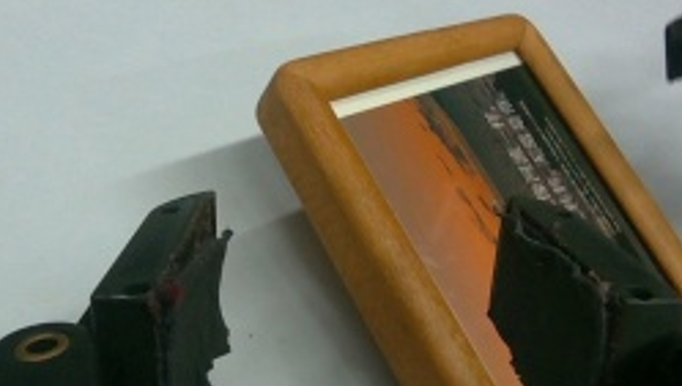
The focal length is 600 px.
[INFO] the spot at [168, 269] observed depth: 79 mm
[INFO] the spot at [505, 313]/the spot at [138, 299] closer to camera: the spot at [138, 299]
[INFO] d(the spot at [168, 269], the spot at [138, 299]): 8 mm
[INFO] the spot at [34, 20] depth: 241 mm
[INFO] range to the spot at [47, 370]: 64 mm
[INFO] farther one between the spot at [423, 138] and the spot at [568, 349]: the spot at [423, 138]
